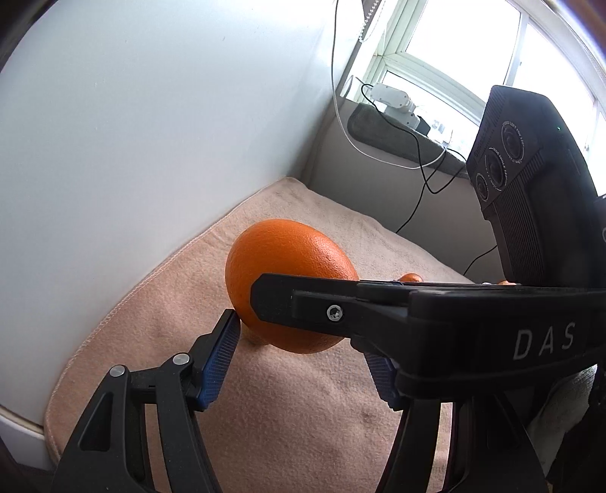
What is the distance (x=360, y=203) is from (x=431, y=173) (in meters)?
0.18

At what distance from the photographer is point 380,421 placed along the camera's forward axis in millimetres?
130

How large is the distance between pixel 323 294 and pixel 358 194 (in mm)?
483

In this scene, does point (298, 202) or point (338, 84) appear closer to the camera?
point (298, 202)

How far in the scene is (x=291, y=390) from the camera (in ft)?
0.44

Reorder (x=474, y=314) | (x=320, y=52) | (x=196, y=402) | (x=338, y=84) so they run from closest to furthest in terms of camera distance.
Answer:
(x=474, y=314)
(x=196, y=402)
(x=320, y=52)
(x=338, y=84)

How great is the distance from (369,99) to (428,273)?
413 mm

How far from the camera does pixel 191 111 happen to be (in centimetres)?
11.5

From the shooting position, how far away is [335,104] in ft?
1.41

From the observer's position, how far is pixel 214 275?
0.18 metres

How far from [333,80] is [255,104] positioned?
0.27 m

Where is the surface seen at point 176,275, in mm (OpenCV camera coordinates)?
(-97, 19, 167)

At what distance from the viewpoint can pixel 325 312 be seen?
7.1 centimetres

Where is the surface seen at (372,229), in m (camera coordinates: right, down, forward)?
(0.120, -0.037, 0.365)

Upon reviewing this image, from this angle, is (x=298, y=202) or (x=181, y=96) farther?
(x=298, y=202)

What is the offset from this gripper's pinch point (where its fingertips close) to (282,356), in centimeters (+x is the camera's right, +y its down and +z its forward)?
(-1.1, 3.9, 2.3)

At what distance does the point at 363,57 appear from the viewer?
0.42 meters

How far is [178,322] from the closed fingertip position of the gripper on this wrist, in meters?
0.09

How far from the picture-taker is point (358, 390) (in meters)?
0.15

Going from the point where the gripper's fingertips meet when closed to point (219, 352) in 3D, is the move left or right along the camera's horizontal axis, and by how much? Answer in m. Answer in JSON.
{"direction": "left", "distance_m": 0.032}

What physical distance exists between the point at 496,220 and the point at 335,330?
0.10 metres

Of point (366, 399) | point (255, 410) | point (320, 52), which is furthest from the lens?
point (320, 52)

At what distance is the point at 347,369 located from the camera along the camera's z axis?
0.528ft

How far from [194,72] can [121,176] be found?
71mm

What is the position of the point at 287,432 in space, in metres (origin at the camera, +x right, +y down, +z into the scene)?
(-0.007, 0.108, 0.110)

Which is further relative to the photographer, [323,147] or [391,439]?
[323,147]

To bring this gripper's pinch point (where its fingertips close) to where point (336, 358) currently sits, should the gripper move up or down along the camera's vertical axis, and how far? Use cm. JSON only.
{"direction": "down", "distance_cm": 4.8}
